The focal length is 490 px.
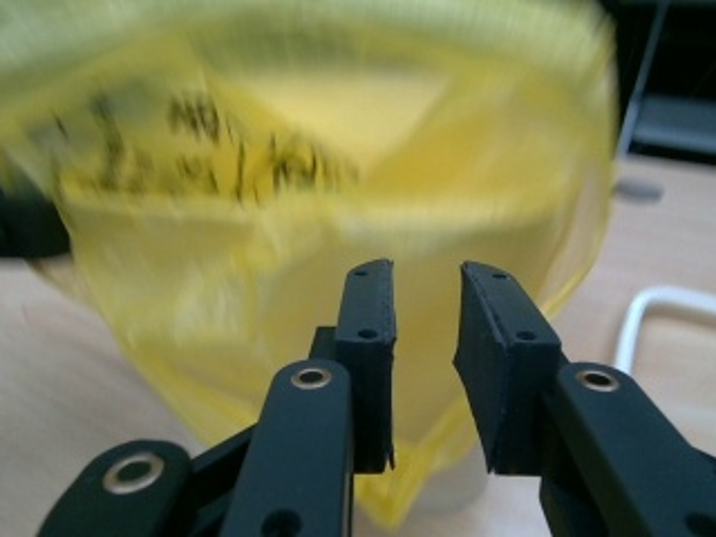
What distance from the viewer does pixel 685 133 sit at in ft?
5.175

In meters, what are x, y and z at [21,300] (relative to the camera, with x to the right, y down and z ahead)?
(-0.234, 0.023, 0.350)

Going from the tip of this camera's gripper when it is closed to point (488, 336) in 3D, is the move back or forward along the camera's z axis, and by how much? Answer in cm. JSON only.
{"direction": "back", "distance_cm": 3.0}

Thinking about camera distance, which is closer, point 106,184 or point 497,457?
point 497,457

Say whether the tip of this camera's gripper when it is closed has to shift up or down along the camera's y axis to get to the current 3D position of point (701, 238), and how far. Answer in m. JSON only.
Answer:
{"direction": "up", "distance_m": 0.031}

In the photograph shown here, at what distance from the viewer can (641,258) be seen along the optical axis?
355 millimetres

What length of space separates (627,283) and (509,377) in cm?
30.7

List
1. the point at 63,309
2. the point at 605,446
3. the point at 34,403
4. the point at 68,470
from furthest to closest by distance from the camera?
the point at 63,309 > the point at 34,403 > the point at 68,470 > the point at 605,446

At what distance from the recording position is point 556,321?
301 mm

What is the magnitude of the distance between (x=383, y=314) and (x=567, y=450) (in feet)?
0.113

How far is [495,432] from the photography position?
0.250 ft

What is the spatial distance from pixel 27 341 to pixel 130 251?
21.0cm

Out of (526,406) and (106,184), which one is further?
(106,184)

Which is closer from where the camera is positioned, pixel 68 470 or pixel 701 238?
pixel 68 470

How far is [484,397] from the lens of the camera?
8.2cm

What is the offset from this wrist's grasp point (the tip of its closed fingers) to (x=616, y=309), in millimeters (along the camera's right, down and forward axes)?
(154, 21, 196)

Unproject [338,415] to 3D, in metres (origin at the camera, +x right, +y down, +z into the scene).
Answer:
(-0.002, 0.019, 0.062)

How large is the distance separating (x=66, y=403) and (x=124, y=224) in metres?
0.165

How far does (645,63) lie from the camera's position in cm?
151.5

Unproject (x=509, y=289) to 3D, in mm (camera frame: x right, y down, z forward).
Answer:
(29, 4, 91)

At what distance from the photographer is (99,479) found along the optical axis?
5.6cm

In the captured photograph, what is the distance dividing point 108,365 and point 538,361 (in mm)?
283

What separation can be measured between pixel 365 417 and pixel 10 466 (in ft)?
0.798

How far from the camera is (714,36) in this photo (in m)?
1.551

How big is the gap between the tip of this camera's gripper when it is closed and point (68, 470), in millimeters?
214

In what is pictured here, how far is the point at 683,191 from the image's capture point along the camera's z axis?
44.5 centimetres

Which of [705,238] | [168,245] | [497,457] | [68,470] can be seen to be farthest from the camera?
[705,238]
